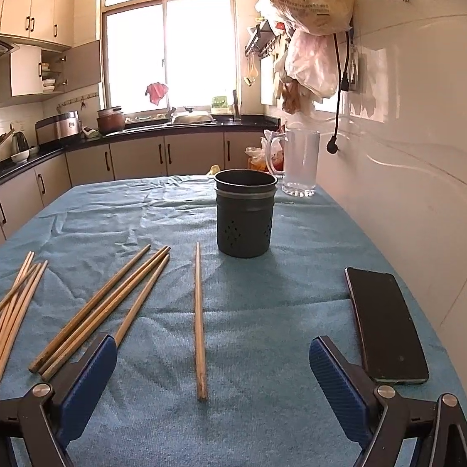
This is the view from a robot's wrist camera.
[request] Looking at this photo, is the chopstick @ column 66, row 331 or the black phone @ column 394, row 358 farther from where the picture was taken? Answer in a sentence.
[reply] Of the pair the chopstick @ column 66, row 331 and the black phone @ column 394, row 358, the one farther out is the chopstick.
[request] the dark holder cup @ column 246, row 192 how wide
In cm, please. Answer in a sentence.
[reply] The true width of the dark holder cup @ column 246, row 192 is 7.0 centimetres.
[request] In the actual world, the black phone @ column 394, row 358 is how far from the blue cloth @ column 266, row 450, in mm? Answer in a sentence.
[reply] The distance separating the black phone @ column 394, row 358 and the blue cloth @ column 266, row 450 is roughly 142 millimetres.
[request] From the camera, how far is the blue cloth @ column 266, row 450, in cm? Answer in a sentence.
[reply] From the lens, the blue cloth @ column 266, row 450 is about 14.0 centimetres away.
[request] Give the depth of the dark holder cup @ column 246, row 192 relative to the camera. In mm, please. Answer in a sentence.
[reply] The dark holder cup @ column 246, row 192 appears at a camera distance of 284 millimetres.
